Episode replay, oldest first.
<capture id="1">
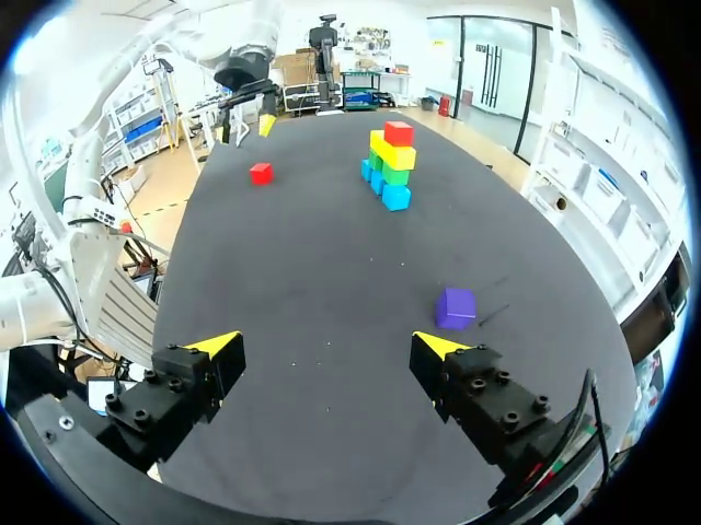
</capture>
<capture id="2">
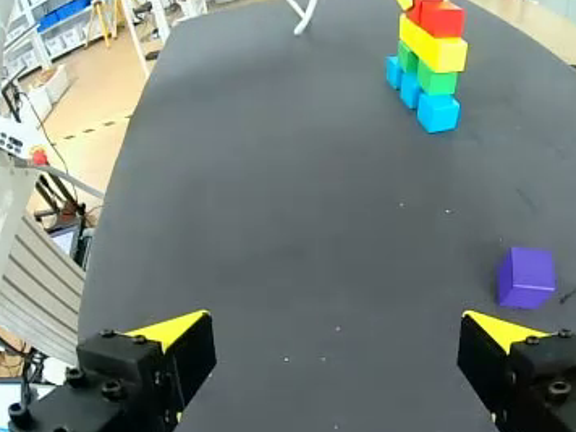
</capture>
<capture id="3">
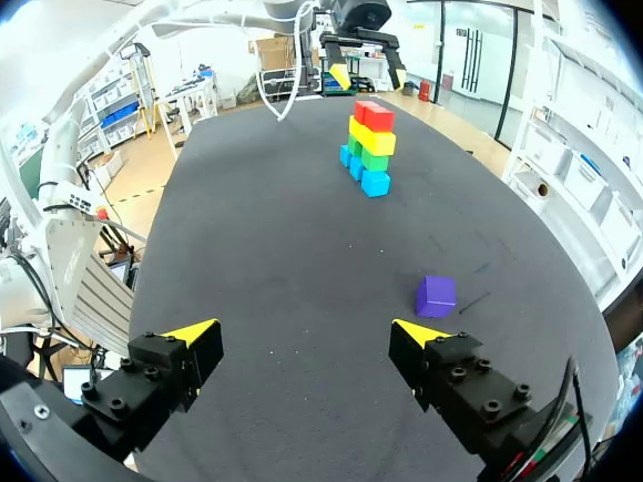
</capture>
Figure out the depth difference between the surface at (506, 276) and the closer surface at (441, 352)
16.7 centimeters

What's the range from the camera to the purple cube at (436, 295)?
18.8 centimeters

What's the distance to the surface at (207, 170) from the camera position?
40.6 centimeters

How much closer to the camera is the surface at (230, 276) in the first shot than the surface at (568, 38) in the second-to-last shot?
165.7 centimeters

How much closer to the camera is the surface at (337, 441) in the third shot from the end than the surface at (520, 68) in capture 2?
22.6 centimeters

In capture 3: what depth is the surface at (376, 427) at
13.9 centimeters

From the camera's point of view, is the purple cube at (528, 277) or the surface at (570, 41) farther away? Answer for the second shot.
The surface at (570, 41)

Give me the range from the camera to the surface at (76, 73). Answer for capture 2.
279.2 centimeters

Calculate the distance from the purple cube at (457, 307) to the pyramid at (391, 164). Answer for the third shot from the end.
21.1 centimeters

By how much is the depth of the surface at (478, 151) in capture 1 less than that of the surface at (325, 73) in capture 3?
82.2 centimeters

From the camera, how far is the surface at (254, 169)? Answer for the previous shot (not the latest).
31.3 centimeters

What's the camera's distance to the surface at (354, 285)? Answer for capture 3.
23.4 centimeters

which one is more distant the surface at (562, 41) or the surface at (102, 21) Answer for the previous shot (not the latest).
The surface at (102, 21)

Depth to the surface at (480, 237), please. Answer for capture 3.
27.4 centimeters

